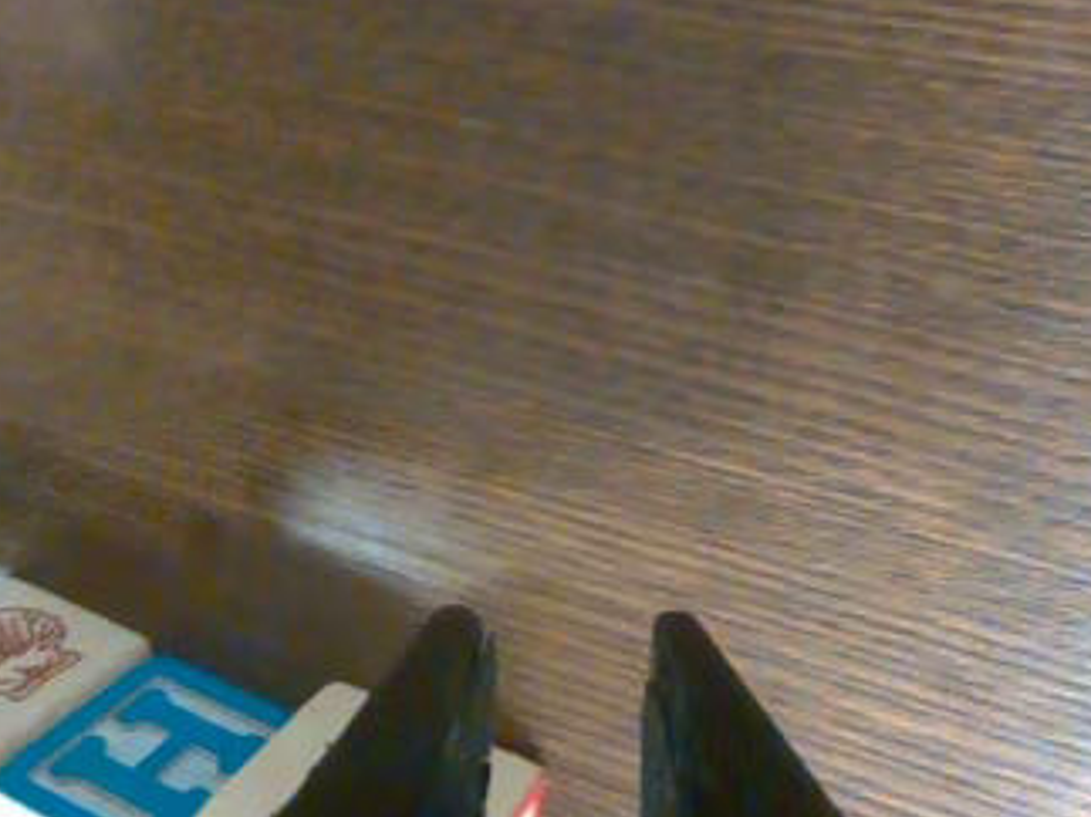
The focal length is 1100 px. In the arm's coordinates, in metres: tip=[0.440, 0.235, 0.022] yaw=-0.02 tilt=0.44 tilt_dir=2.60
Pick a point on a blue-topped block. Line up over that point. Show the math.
Blue-topped block: at (130, 768)
Spot straight below the gripper: (659, 525)
Gap right in the image ≈ -0.062 m
Gap up in the image ≈ -0.036 m
Image right, in the arm's axes = (cos(yaw), sin(yaw)) = (cos(-0.02), sin(-0.02)) = (1.000, -0.020)
Image up, in the arm's axes = (-sin(yaw), cos(yaw)) = (0.020, 1.000)
Move = gap right × image right + gap up × image up = -0.062 × (1.000, -0.020) + (-0.036) × (0.020, 1.000) = (-0.063, -0.035) m
Goal = tip + move = (0.440, 0.235) + (-0.063, -0.035) = (0.377, 0.200) m
Length of the move = √((-0.063)² + (-0.035)²) = 0.072 m
Already lined up (within 0.02 m)? 0.072 ≥ 0.02, so no
